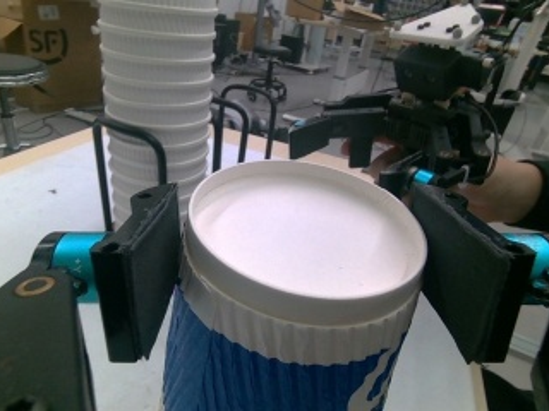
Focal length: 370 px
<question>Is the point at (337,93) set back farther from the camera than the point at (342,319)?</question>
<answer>yes</answer>
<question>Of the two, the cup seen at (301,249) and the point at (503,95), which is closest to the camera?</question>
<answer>the cup seen at (301,249)</answer>
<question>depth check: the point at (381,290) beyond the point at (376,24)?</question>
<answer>no</answer>
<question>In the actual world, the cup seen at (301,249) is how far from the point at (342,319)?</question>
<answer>about 2.0 cm</answer>
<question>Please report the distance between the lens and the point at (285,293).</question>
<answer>about 7.1 cm</answer>
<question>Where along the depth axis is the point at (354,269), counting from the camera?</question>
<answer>about 8.4 cm</answer>
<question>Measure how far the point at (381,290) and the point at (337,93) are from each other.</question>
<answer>about 279.5 cm</answer>
